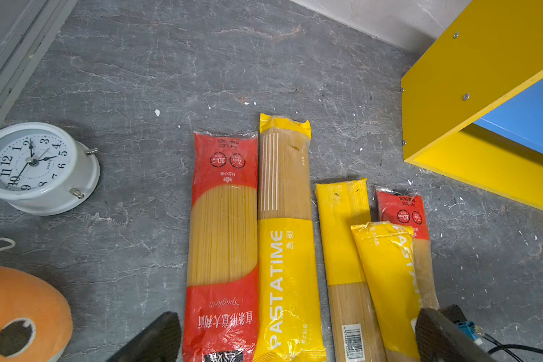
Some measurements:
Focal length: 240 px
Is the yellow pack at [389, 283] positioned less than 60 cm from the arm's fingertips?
yes
